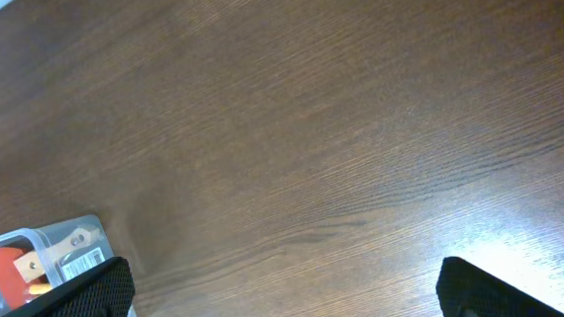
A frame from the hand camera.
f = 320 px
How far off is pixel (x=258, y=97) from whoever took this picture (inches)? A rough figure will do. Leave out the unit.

14

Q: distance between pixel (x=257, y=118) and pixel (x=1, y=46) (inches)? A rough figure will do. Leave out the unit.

14

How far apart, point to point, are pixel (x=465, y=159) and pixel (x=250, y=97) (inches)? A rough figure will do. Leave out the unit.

9

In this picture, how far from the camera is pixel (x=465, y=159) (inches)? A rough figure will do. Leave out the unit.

13

